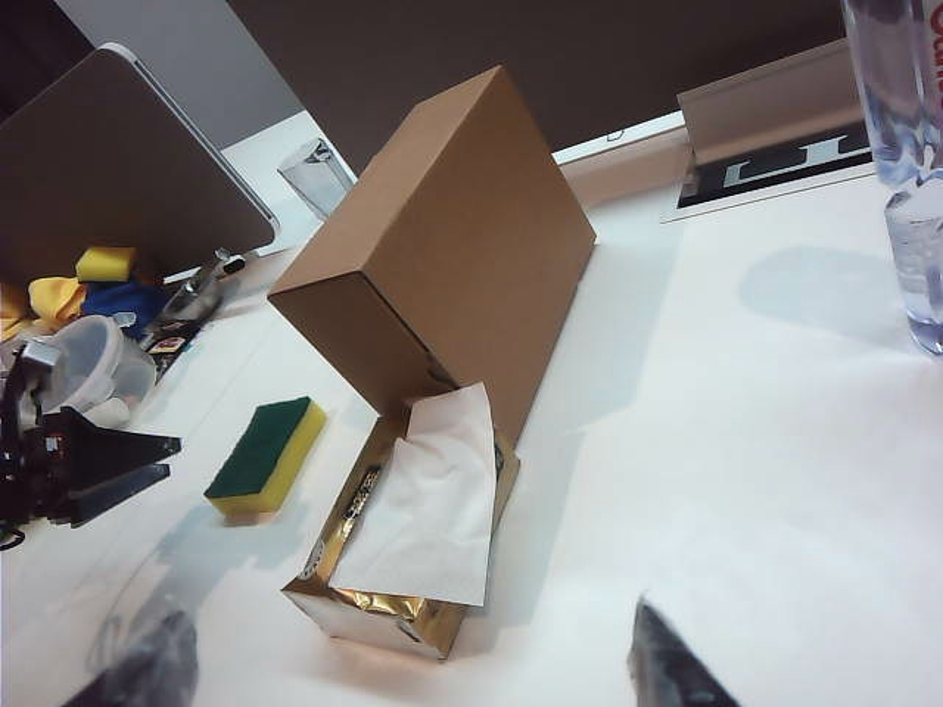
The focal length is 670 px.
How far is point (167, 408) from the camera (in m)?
0.827
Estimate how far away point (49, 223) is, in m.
1.085
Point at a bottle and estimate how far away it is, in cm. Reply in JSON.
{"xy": [895, 36], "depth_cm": 24.9}
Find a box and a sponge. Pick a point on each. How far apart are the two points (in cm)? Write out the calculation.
Box: pixel (414, 625), depth ~ 35.1 cm
Sponge: pixel (257, 475), depth ~ 56.3 cm
Difference in the image plane ~ 15.8 cm
Depth difference = 56.3 - 35.1 = 21.2 cm
Total distance = sqrt(difference in the image plane**2 + depth difference**2) = sqrt(15.8**2 + 21.2**2) = 26.4 cm
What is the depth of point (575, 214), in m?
0.564
